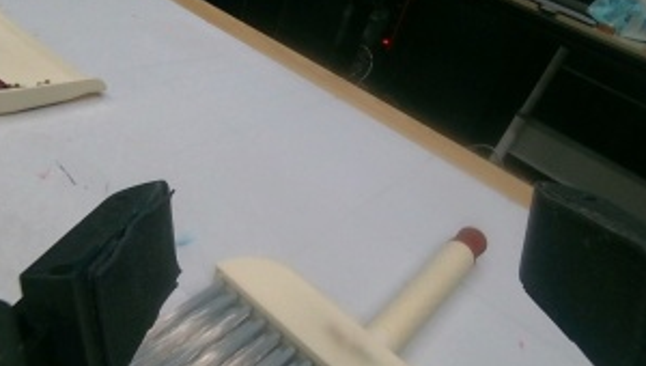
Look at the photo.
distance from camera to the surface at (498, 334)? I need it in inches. 11.0 inches.
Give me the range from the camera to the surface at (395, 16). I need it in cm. 204.8 centimetres.
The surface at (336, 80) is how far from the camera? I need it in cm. 58.7 centimetres.
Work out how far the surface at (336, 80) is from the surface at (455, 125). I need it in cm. 140.3 centimetres.
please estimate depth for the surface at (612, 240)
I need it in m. 0.076 metres.
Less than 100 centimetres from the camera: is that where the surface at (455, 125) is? No.
